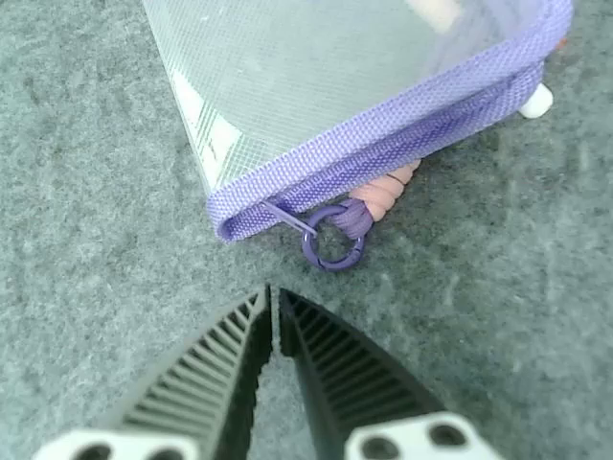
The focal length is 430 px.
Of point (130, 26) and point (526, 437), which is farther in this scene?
point (130, 26)

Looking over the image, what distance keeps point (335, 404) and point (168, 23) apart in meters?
0.163

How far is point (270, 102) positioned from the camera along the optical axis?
0.159 meters

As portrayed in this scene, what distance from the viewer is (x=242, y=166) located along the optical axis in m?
0.156

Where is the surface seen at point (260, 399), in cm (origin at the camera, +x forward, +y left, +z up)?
(14.7, 1.5, -5.7)

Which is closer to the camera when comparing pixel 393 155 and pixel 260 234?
pixel 393 155

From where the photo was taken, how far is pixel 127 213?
0.169 meters

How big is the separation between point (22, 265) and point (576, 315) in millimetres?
201

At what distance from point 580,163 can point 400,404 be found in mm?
120

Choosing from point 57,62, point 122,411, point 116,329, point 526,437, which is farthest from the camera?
point 57,62

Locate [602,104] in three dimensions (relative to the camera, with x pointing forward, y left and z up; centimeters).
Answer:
(15.9, -11.0, 4.6)

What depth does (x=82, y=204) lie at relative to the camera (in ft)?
0.565

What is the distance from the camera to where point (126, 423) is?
0.263 ft

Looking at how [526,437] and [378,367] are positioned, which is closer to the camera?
[378,367]

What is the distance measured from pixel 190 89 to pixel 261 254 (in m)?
0.071

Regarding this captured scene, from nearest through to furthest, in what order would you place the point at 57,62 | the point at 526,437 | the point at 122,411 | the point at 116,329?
the point at 122,411
the point at 526,437
the point at 116,329
the point at 57,62

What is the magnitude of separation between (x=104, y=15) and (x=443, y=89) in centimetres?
15.8

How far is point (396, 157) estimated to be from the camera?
0.460 ft

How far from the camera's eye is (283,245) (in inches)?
6.27

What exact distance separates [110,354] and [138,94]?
0.344 feet

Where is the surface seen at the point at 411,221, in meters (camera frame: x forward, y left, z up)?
(0.156, -0.039, 0.003)

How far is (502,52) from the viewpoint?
121mm

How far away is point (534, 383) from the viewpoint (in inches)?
5.48
